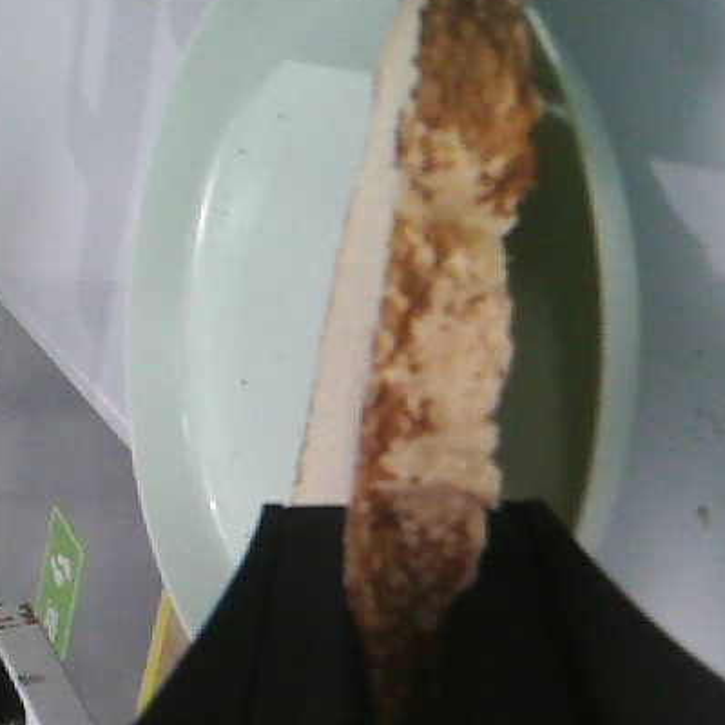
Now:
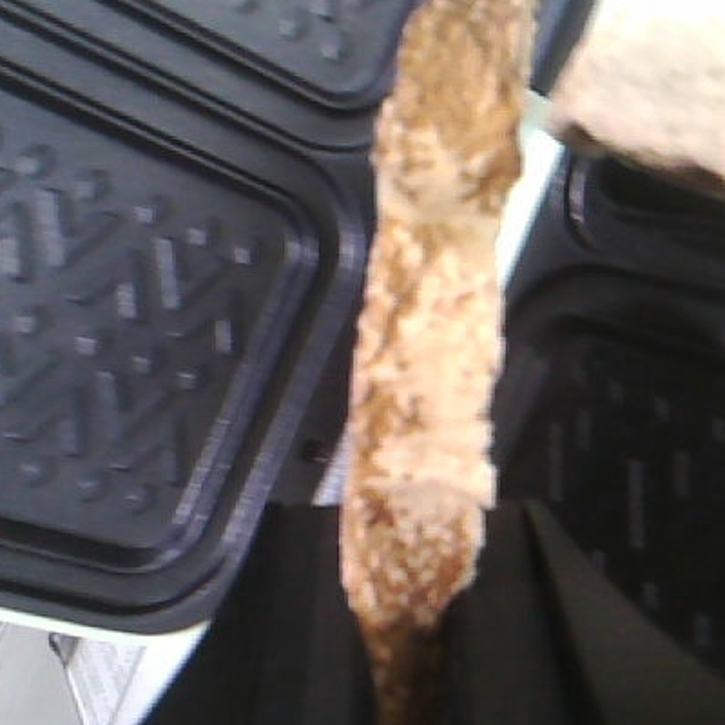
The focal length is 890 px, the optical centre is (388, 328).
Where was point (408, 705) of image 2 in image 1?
moved
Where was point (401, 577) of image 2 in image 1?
moved
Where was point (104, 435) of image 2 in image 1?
out of view
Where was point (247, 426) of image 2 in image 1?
out of view
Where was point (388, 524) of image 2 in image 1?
moved
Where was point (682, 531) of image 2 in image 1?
out of view
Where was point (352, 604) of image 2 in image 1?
moved
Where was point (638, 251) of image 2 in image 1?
out of view
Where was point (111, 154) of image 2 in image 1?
out of view
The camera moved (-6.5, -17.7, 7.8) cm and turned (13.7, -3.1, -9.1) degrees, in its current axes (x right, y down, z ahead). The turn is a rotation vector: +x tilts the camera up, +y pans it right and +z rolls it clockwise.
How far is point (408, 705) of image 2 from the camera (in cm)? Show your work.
In image 1: it moved, so can't triangulate
Estimated depth ≈ 9.5 cm
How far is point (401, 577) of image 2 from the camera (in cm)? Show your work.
In image 1: it moved, so can't triangulate
Estimated depth ≈ 9.4 cm
